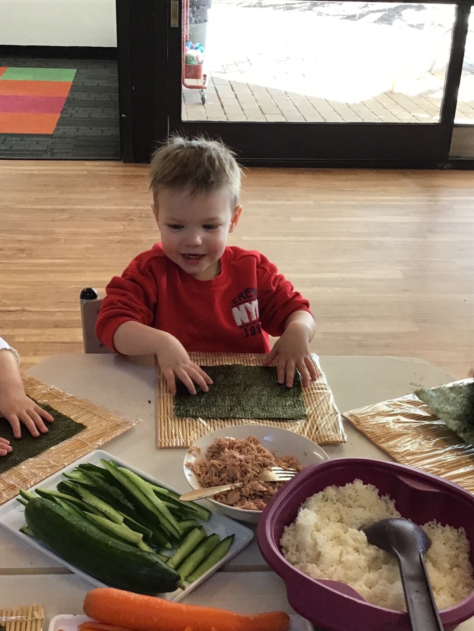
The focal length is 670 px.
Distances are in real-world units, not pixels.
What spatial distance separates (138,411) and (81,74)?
5.55 m

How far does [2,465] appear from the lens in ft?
2.93

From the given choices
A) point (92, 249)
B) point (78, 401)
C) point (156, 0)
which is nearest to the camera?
point (78, 401)

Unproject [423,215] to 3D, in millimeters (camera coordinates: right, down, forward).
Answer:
(995, -535, 3565)

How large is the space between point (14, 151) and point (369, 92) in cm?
227

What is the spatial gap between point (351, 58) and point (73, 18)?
3.28 meters

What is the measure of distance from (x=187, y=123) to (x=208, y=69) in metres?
0.34

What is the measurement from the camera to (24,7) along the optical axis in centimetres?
614

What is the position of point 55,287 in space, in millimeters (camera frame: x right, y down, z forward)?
(-752, -116, 2768)

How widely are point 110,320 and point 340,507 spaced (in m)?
0.65

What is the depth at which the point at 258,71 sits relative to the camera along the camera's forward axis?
4108 mm

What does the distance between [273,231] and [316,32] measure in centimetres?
148

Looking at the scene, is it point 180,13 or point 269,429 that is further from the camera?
point 180,13

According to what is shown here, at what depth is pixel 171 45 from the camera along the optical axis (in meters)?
3.84

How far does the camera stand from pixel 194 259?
132 centimetres

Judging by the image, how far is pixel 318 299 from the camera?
2766mm

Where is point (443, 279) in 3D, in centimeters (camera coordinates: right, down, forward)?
(36, -6, 115)

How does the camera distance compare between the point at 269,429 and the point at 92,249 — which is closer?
the point at 269,429

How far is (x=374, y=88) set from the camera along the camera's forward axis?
13.8ft

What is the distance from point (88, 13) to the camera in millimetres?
6219

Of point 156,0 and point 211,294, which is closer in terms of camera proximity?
point 211,294

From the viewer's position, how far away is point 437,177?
3768mm

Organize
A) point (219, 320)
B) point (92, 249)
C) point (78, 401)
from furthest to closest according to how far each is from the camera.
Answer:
point (92, 249), point (219, 320), point (78, 401)
